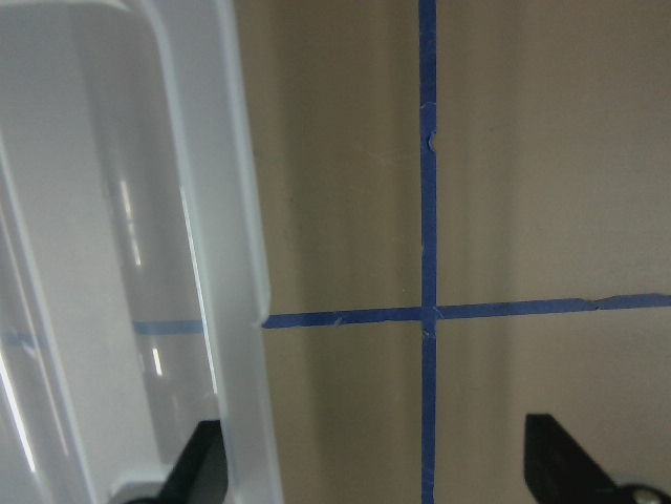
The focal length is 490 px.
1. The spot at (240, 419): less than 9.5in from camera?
No
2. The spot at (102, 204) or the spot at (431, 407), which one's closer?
The spot at (102, 204) is the nearer one.
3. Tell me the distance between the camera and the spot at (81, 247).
It's about 12.3in away.
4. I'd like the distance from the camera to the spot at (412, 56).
Close to 11.1in.
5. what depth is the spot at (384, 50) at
The depth is 11.1in.
